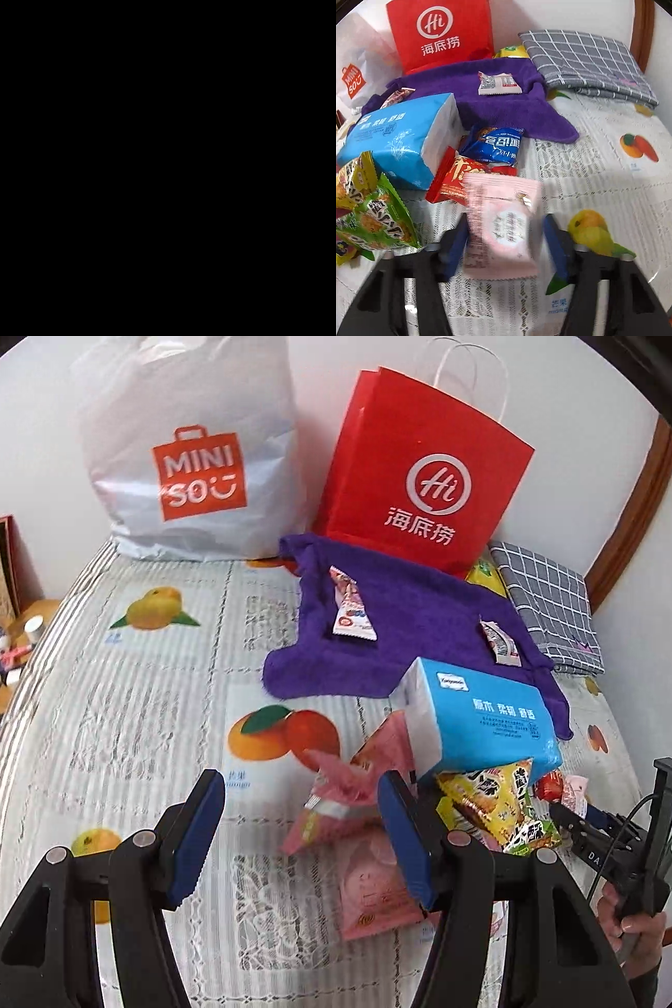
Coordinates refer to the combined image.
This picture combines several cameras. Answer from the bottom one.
Let me know the depth of the long pink bar at (351, 610). (Unit: cm)
30.6cm

Estimate depth: the surface at (532, 668). (Unit: cm)
38.1cm

Which of the white bag at (193, 455) and the red bag at (419, 475) is at the greater distance from the camera?
the red bag

The red bag at (419, 475) is how far from the blue tissue pack at (486, 719)? (Unit: cm)
28.1cm

I need to know: is the small wrapper at (501, 643) nearer the camera than the blue tissue pack at (486, 719) is? (yes/no)
no

